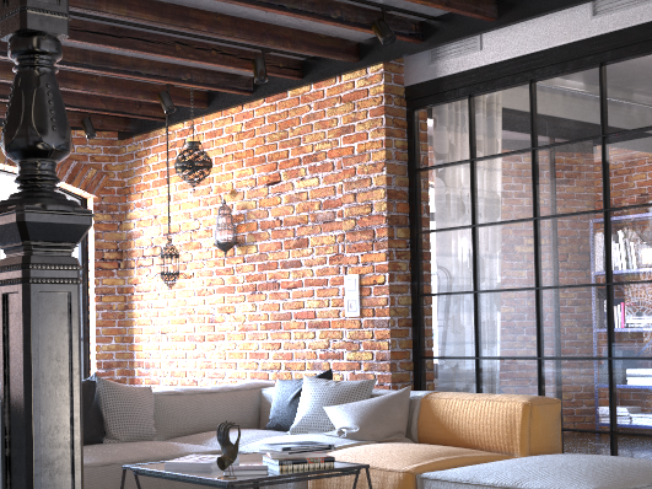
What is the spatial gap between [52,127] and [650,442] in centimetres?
389

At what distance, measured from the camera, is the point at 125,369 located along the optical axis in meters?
8.61

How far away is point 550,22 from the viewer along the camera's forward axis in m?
5.96

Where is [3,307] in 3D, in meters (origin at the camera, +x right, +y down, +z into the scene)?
(-0.76, 0.15, 2.52)

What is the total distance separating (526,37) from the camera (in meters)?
6.07

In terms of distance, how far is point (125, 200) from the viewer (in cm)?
869

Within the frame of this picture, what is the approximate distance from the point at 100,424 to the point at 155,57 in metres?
2.39

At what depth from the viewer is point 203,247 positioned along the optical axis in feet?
25.9

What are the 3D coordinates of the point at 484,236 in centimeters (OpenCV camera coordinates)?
(89, -4, 626)

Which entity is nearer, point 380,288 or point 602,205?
point 602,205

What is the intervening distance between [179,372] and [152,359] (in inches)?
15.3

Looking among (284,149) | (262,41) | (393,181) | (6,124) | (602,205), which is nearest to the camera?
(6,124)

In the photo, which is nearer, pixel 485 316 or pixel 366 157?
pixel 485 316

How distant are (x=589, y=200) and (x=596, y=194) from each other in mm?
45

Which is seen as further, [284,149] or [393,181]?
[284,149]

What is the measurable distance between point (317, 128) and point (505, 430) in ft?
8.24

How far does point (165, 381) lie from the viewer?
820 cm

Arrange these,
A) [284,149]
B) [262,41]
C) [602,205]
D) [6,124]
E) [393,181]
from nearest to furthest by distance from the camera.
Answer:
1. [6,124]
2. [602,205]
3. [262,41]
4. [393,181]
5. [284,149]

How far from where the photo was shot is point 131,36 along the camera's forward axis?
6202mm

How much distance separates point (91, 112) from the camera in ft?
27.1

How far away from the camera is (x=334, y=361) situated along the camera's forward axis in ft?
22.4

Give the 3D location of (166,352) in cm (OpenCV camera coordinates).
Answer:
(-121, 82, 820)

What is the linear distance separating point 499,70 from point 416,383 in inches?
73.7
